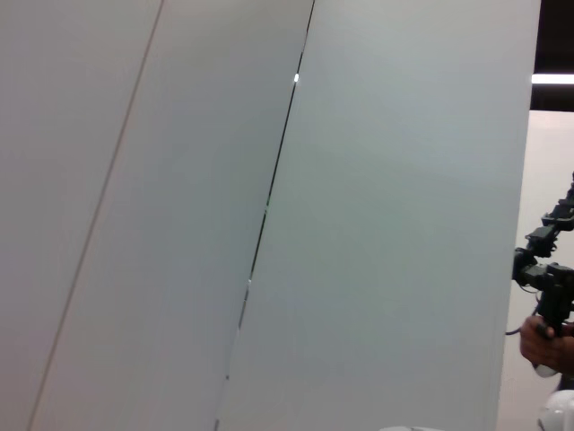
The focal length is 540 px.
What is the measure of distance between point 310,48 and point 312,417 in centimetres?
62.1

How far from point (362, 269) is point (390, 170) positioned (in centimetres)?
17.0

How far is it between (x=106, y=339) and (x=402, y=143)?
0.559 m

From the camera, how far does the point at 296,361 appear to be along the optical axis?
0.847 meters

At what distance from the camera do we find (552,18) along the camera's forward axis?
3380 mm

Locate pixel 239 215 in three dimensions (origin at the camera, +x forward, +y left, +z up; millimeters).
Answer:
(832, 62, 4)

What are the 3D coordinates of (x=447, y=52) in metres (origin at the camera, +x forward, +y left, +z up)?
(0.919, -0.277, 0.276)

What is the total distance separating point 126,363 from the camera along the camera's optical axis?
0.610 m

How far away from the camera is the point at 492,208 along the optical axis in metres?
0.841

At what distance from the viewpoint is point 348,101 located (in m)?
0.937

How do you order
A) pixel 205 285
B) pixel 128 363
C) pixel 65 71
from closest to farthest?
1. pixel 65 71
2. pixel 128 363
3. pixel 205 285

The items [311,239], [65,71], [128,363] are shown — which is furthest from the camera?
[311,239]

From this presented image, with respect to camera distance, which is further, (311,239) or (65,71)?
(311,239)

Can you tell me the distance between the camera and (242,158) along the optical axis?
809 mm

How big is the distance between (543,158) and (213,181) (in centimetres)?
281.6

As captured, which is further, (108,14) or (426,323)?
(426,323)

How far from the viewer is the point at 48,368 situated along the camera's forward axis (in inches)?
19.66

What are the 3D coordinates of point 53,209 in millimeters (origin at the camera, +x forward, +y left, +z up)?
(480, 198, 7)

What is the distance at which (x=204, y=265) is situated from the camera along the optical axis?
75.0 centimetres

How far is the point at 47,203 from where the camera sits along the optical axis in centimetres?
47.2

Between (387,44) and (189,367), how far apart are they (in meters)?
0.623

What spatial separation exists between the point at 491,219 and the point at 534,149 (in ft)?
8.345

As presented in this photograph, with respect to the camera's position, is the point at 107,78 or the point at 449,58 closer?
the point at 107,78
